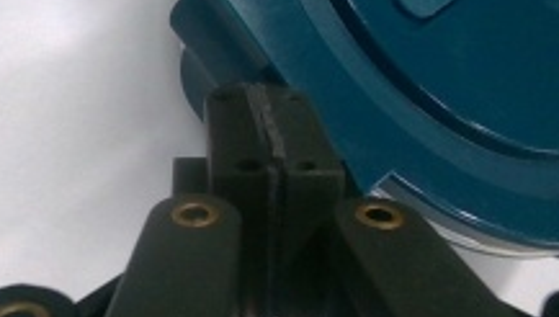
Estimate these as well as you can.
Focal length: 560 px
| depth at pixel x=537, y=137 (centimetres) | 12.8 |
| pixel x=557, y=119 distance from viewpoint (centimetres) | 13.3 |
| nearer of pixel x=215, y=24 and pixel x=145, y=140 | pixel x=215, y=24 |
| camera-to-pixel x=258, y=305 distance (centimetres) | 8.6 |
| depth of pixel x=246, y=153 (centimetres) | 8.3 |
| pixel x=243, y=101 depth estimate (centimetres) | 9.6 |
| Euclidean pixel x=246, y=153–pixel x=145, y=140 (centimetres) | 7.9 |
